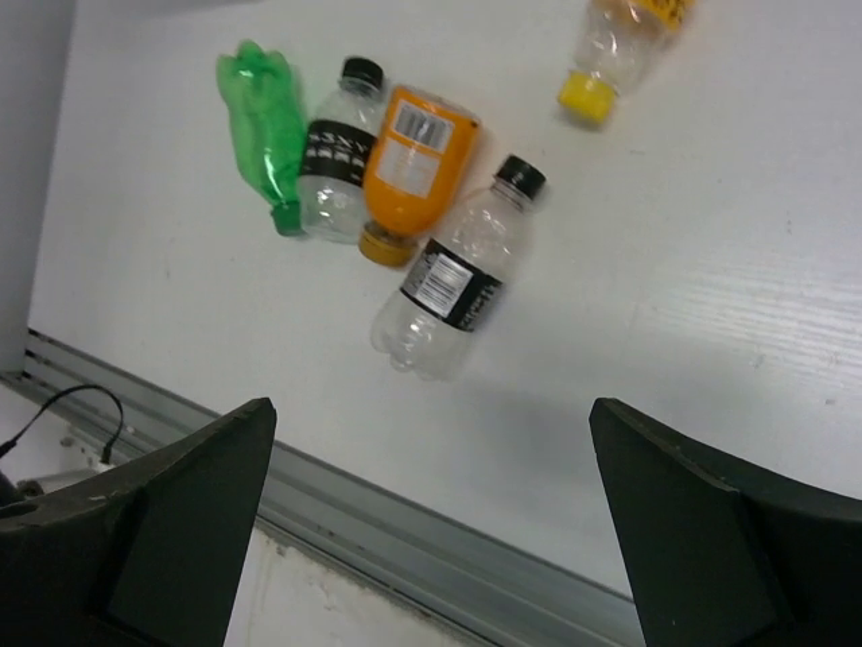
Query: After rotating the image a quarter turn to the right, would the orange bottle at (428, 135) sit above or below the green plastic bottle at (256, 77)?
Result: below
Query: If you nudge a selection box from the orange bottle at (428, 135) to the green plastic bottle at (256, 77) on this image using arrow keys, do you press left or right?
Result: left
